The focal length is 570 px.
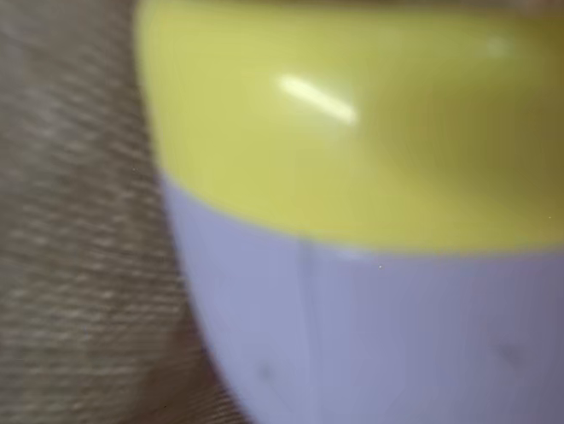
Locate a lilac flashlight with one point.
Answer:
[438,279]

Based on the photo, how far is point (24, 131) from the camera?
91mm

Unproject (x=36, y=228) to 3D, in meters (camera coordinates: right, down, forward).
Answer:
(-0.034, 0.002, 0.097)

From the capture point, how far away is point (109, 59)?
9.0 cm

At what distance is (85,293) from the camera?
106mm

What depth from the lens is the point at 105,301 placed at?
10.9 cm

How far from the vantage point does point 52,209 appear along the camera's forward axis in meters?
0.097

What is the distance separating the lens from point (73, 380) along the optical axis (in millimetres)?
114

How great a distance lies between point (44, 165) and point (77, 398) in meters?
0.044

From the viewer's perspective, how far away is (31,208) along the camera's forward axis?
9.5cm

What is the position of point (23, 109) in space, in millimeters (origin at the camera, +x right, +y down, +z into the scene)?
(-33, -13, 90)

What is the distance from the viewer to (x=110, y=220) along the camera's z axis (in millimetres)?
101

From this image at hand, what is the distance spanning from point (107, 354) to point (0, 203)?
0.035m
